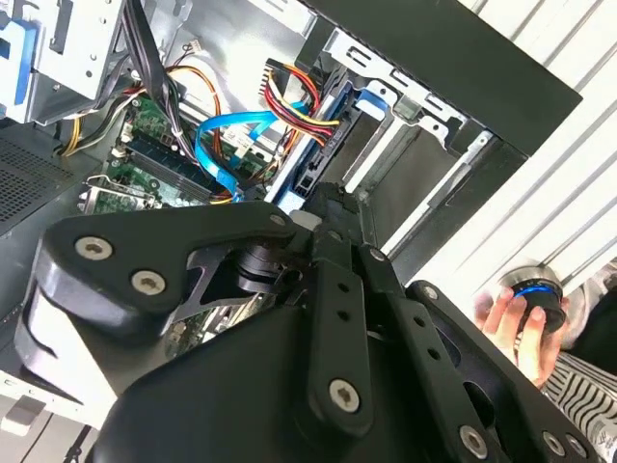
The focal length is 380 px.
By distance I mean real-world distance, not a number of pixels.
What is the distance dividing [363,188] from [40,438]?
4.801ft

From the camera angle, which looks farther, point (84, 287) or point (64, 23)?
point (64, 23)

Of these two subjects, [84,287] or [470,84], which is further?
[470,84]

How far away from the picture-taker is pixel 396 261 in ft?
0.784

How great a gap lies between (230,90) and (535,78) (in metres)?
0.262

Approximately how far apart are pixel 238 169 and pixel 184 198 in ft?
0.231

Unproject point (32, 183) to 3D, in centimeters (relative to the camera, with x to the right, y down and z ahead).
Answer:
(-24.1, -4.0, 33.2)

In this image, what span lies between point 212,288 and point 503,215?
0.386 m

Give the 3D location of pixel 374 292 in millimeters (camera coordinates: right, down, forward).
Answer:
(19, 18, 108)

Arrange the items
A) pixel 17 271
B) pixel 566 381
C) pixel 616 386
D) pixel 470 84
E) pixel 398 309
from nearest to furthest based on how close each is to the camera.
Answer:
pixel 398 309
pixel 470 84
pixel 17 271
pixel 616 386
pixel 566 381

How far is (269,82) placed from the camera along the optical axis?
223mm

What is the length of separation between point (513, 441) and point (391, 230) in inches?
9.03

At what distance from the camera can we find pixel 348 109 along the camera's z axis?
215 mm

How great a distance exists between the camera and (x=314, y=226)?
0.129 m

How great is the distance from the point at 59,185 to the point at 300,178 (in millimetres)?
248

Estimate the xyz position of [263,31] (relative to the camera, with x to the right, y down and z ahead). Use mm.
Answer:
(-38, -174, 333)

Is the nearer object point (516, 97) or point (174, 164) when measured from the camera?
point (516, 97)

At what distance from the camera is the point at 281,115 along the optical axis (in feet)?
0.731

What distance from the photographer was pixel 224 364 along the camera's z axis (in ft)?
0.217

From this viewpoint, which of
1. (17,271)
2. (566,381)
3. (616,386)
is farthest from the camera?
(566,381)

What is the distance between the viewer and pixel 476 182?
0.681ft

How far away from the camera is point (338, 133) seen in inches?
8.31

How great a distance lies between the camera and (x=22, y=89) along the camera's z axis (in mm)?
209
